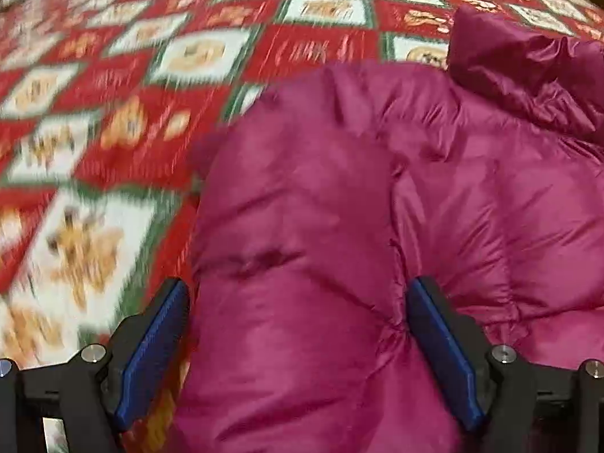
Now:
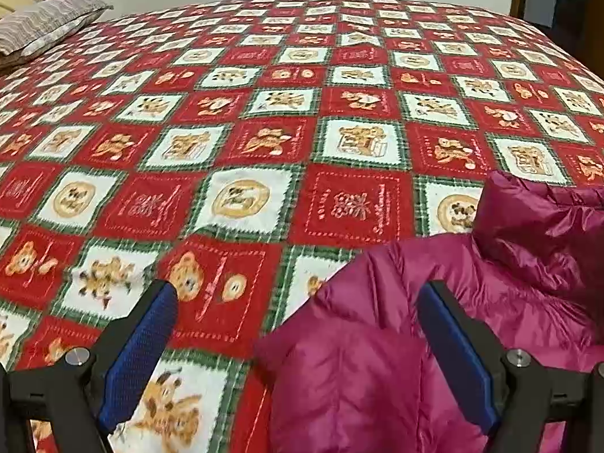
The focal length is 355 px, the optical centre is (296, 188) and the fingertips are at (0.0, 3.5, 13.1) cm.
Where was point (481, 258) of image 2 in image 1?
[457, 86]
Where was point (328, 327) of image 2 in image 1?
[275, 117]
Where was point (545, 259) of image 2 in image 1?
[533, 90]
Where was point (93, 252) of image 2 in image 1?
[45, 127]
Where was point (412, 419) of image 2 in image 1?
[383, 243]
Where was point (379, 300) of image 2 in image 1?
[338, 107]
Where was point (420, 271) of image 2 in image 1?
[386, 84]
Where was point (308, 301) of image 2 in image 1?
[253, 105]
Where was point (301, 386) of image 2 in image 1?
[235, 173]
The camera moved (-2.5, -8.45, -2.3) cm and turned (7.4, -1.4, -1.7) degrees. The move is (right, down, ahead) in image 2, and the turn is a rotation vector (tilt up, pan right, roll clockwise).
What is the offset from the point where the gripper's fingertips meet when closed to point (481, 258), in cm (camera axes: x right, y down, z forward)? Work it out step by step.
Match in image 1: (457, 86)
Lens distortion: too large to triangulate
Depth ≈ 22.7 cm
Right of the camera ≈ 13.2 cm
Down from the camera ≈ 5.1 cm
From the fingertips = (right, down, depth) - fingertips = (13.2, 5.1, 22.7) - (0.0, 3.5, 13.1) = (13.2, 1.6, 9.6) cm
Between the fingers? no
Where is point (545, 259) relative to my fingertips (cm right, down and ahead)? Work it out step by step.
Match in image 1: (533, 90)
Lens distortion: too large to triangulate
Depth ≈ 20.3 cm
Right of the camera ≈ 17.7 cm
Down from the camera ≈ 5.1 cm
From the fingertips = (right, down, depth) - fingertips = (17.7, 5.1, 20.3) - (0.0, 3.5, 13.1) = (17.7, 1.6, 7.2) cm
Between the fingers? no
